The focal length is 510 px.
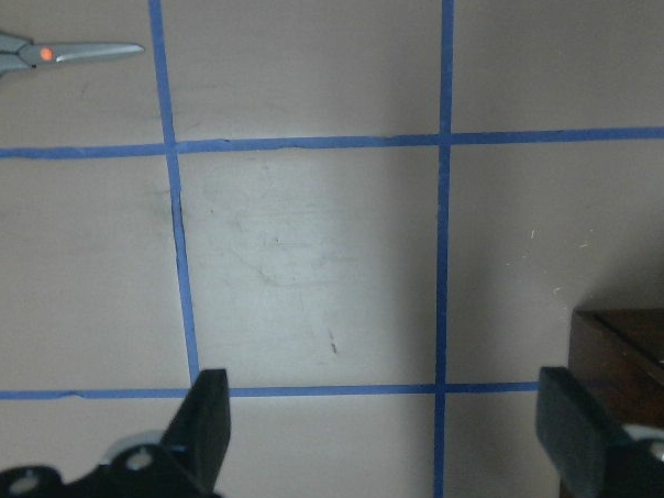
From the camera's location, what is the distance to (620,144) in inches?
17.18

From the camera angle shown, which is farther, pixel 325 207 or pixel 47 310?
pixel 47 310

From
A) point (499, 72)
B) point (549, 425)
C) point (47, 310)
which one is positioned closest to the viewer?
point (549, 425)

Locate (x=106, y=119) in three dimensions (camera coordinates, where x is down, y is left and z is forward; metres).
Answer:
(-0.113, 0.197, 0.454)

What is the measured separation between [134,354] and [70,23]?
0.990ft

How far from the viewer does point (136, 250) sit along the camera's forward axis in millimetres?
481

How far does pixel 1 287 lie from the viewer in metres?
0.496

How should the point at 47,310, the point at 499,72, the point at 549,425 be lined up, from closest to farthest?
the point at 549,425
the point at 499,72
the point at 47,310

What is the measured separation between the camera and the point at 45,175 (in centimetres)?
46.9

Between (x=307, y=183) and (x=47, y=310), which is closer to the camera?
(x=307, y=183)

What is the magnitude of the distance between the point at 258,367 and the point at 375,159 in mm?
228

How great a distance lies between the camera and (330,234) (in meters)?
0.468

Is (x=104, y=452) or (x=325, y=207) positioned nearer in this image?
(x=325, y=207)

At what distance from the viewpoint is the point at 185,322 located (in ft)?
1.624

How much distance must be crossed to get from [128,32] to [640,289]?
0.507m

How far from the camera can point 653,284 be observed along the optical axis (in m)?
0.463

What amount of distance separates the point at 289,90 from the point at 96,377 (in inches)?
13.21

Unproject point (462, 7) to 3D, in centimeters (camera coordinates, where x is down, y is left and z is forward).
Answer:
(-19.8, -10.7, 41.7)

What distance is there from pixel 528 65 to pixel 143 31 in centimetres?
32.4

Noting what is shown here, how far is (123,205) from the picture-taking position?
47.1 centimetres

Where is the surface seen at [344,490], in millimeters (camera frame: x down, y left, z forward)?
(249, -13, 529)

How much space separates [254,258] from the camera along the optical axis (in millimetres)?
477

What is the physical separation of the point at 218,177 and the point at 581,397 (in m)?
0.391
